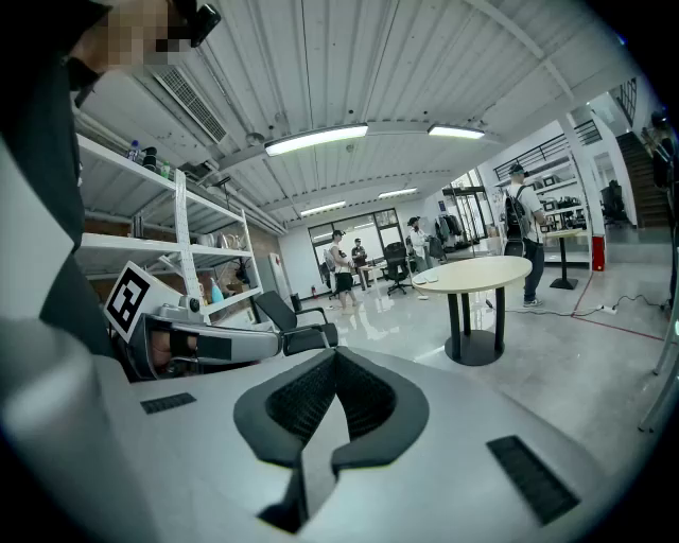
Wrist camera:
**Question:** Check whether the distance from the camera to the table located at (473, 277) exceeds 2 m. (yes/no)
**Answer:** No.

**Question:** The spot at pixel (387, 230) vs the spot at pixel (427, 316), which is nearer the lens?
**Answer:** The spot at pixel (427, 316).

**Question:** distance from the table located at (473, 277) to the spot at pixel (387, 193)?
**Answer:** About 3.87 m.

**Question:** From this vantage point, how far off is the spot at pixel (405, 273)?
**Answer:** About 3.35 m.

**Question:** Would you say the spot at pixel (387, 193) is behind the spot at pixel (335, 130), depth-wise, from the camera's view? (yes/no)
**Answer:** Yes.

**Question:** When you look at this picture and think about how far things are from the camera, which would you say is nearer, the spot at pixel (276, 276) or the spot at pixel (369, 174)?
**Answer:** The spot at pixel (276, 276).

